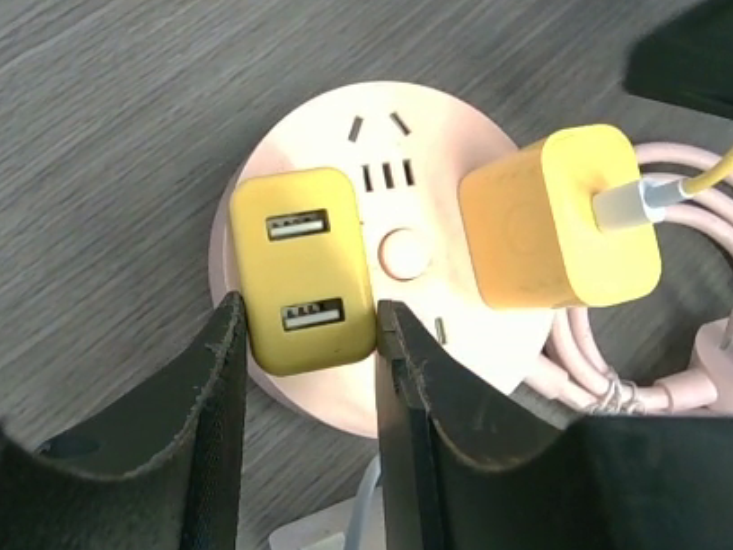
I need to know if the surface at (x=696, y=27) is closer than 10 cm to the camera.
no
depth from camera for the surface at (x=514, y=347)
About 20.0 cm.
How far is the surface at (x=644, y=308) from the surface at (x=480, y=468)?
Estimated: 20.8 cm.
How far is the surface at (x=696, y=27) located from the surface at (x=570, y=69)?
About 9.2 cm apart.
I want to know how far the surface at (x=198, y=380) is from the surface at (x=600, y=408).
Roughly 16.5 cm in a straight line.
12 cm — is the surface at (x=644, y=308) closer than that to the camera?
no
